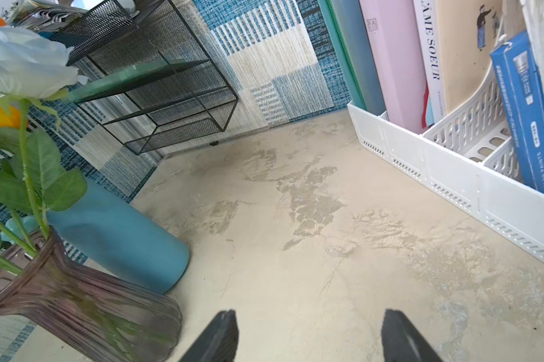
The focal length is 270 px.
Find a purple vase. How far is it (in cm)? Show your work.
Pixel: (73, 311)
Edges: (18, 274), (178, 341)
Apparent size = √((178 - 18)² + (341 - 274)²) = 173 px
True size ≈ 21.1 cm
Depth = focal length · true size / apparent size = 270 · 21.1 / 173 = 32.9 cm
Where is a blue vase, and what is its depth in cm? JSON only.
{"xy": [116, 235], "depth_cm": 40.3}
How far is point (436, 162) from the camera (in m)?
0.341
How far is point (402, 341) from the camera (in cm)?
7.8
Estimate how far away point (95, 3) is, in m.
0.487
